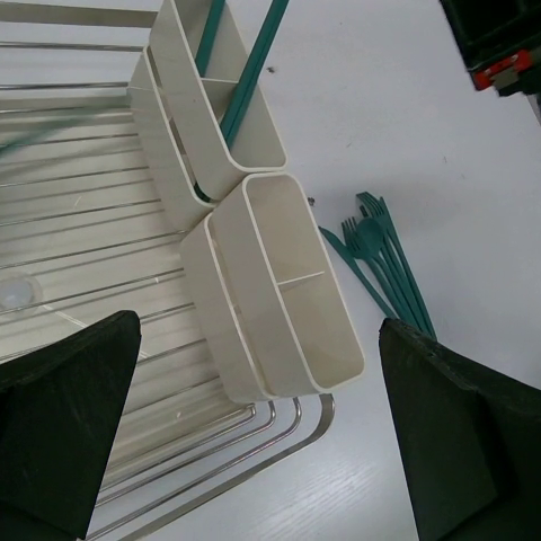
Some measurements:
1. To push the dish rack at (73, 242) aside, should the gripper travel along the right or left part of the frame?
left
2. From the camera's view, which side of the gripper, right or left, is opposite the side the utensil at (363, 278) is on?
left
